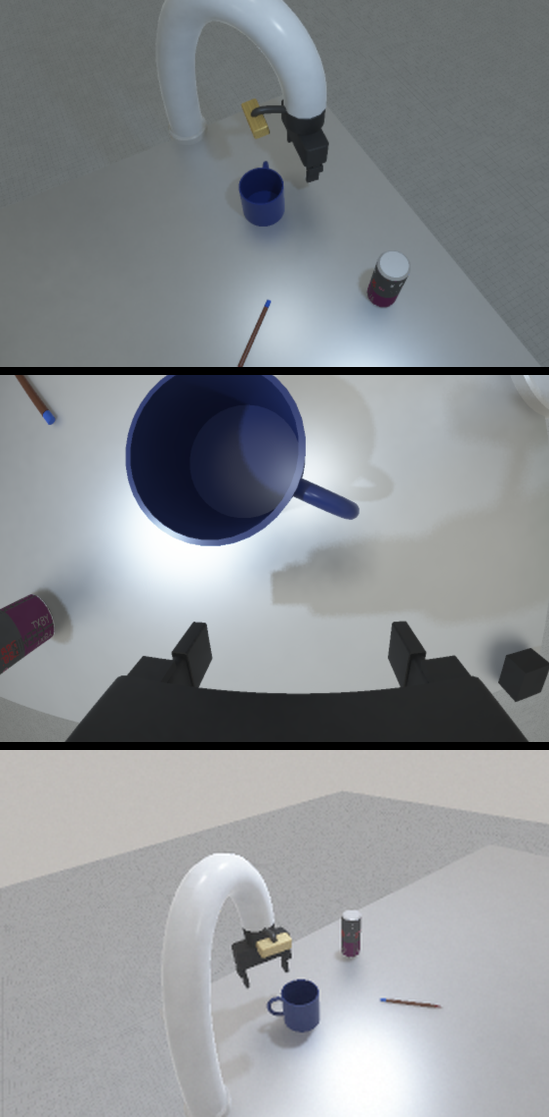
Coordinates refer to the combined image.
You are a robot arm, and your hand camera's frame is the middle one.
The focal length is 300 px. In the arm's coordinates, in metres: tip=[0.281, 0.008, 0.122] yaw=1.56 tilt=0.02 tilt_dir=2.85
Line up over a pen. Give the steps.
Pen: pixel (31, 394)
Going straight down, the gripper lands at: (300, 594)
Gap right in the image ≈ -0.268 m
Gap up in the image ≈ 0.187 m
Image right, in the arm's axes = (cos(yaw), sin(yaw)) = (cos(1.56), sin(1.56)) = (0.011, 1.000)
Image up, in the arm's axes = (-sin(yaw), cos(yaw)) = (-1.000, 0.011)
Move = gap right · image right + gap up · image up = -0.268 · (0.011, 1.000) + 0.187 · (-1.000, 0.011) = (-0.190, -0.266) m
Target = tip + move = (0.281, 0.008) + (-0.190, -0.266) = (0.091, -0.258) m
Length of the move = √((-0.190)² + (-0.266)²) = 0.327 m
Lined up already (within 0.02 m)? 0.327 ≥ 0.02, so no
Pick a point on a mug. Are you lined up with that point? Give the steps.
Mug: pixel (221, 453)
Going straight down, the gripper lands at: (300, 594)
Gap right in the image ≈ -0.056 m
Gap up in the image ≈ 0.105 m
Image right, in the arm's axes = (cos(yaw), sin(yaw)) = (cos(1.56), sin(1.56)) = (0.011, 1.000)
Image up, in the arm's axes = (-sin(yaw), cos(yaw)) = (-1.000, 0.011)
Move = gap right · image right + gap up · image up = -0.056 · (0.011, 1.000) + 0.105 · (-1.000, 0.011) = (-0.106, -0.055) m
Target = tip + move = (0.281, 0.008) + (-0.106, -0.055) = (0.175, -0.047) m
Length of the move = √((-0.106)² + (-0.055)²) = 0.119 m
Lined up (within 0.02 m)? 0.119 ≥ 0.02, so no
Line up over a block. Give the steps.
Block: pixel (523, 673)
Going straight down, the gripper lands at: (300, 594)
Gap right in the image ≈ 0.208 m
Gap up in the image ≈ -0.083 m
Image right, in the arm's axes = (cos(yaw), sin(yaw)) = (cos(1.56), sin(1.56)) = (0.011, 1.000)
Image up, in the arm's axes = (-sin(yaw), cos(yaw)) = (-1.000, 0.011)
Move = gap right · image right + gap up · image up = 0.208 · (0.011, 1.000) + (-0.083) · (-1.000, 0.011) = (0.085, 0.207) m
Target = tip + move = (0.281, 0.008) + (0.085, 0.207) = (0.366, 0.215) m
Length of the move = √(0.085² + 0.207²) = 0.224 m
Lined up already (within 0.02 m)? 0.224 ≥ 0.02, so no
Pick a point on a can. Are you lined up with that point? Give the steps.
Can: pixel (23, 629)
Going straight down, the gripper lands at: (300, 594)
Gap right in the image ≈ -0.265 m
Gap up in the image ≈ -0.037 m
Image right, in the arm's axes = (cos(yaw), sin(yaw)) = (cos(1.56), sin(1.56)) = (0.011, 1.000)
Image up, in the arm's axes = (-sin(yaw), cos(yaw)) = (-1.000, 0.011)
Move = gap right · image right + gap up · image up = -0.265 · (0.011, 1.000) + (-0.037) · (-1.000, 0.011) = (0.034, -0.265) m
Target = tip + move = (0.281, 0.008) + (0.034, -0.265) = (0.315, -0.257) m
Length of the move = √(0.034² + (-0.265)²) = 0.267 m
Lined up (within 0.02 m)? 0.267 ≥ 0.02, so no
